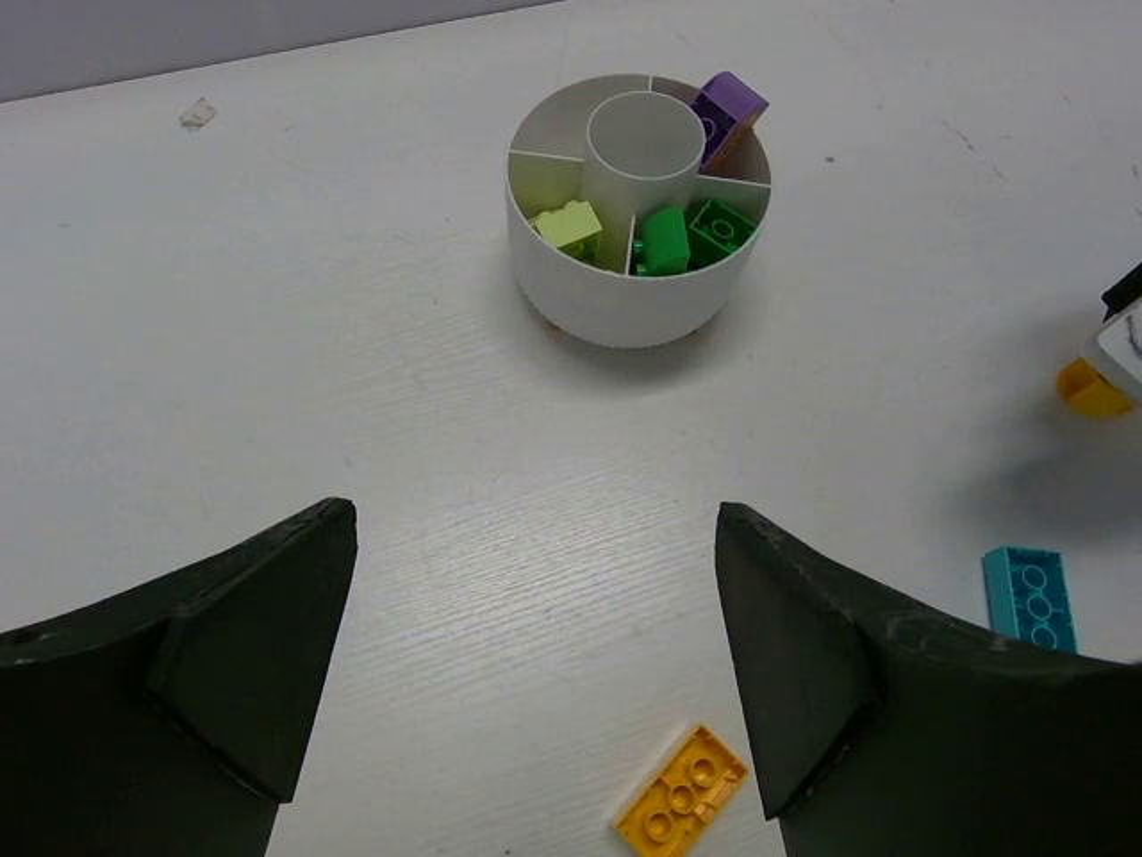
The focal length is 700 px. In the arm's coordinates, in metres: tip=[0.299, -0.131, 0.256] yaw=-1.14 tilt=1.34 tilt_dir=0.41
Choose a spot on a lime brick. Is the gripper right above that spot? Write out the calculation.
Lime brick: pixel (568, 225)
Spot straight below the gripper: (522, 669)
Gap right in the picture: about 0.018 m
Gap up in the picture: about 0.212 m
Picture right, in the arm's axes = (cos(yaw), sin(yaw)) = (cos(-1.14), sin(-1.14)) = (0.418, -0.909)
Picture up, in the arm's axes = (-sin(yaw), cos(yaw)) = (0.909, 0.418)
Move = gap right * picture right + gap up * picture up = 0.018 * (0.418, -0.909) + 0.212 * (0.909, 0.418) = (0.200, 0.072) m
Goal = tip + move = (0.299, -0.131) + (0.200, 0.072) = (0.499, -0.059) m
Distance to move = sqrt(0.200^2 + 0.072^2) = 0.213 m
Lined up (within 0.02 m)? 0.213 >= 0.02, so no
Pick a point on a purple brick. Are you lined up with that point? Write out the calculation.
Purple brick: pixel (730, 111)
Spot straight below the gripper: (522, 669)
Gap right in the picture: about 0.107 m
Gap up in the picture: about 0.279 m
Picture right, in the arm's axes = (cos(yaw), sin(yaw)) = (cos(-1.14), sin(-1.14)) = (0.418, -0.909)
Picture up, in the arm's axes = (-sin(yaw), cos(yaw)) = (0.909, 0.418)
Move = gap right * picture right + gap up * picture up = 0.107 * (0.418, -0.909) + 0.279 * (0.909, 0.418) = (0.298, 0.019) m
Goal = tip + move = (0.299, -0.131) + (0.298, 0.019) = (0.597, -0.112) m
Distance to move = sqrt(0.298^2 + 0.019^2) = 0.299 m
Lined up (within 0.02 m)? 0.299 >= 0.02, so no
